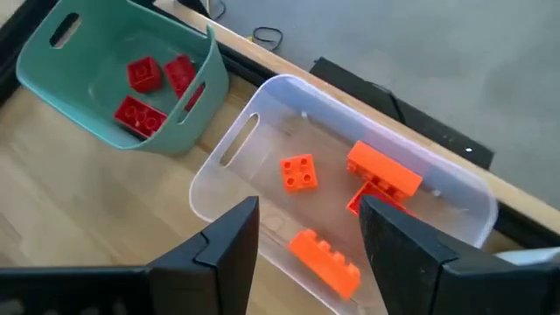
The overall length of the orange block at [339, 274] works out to 64 millimetres.
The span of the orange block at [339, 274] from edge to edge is 24 millimetres.
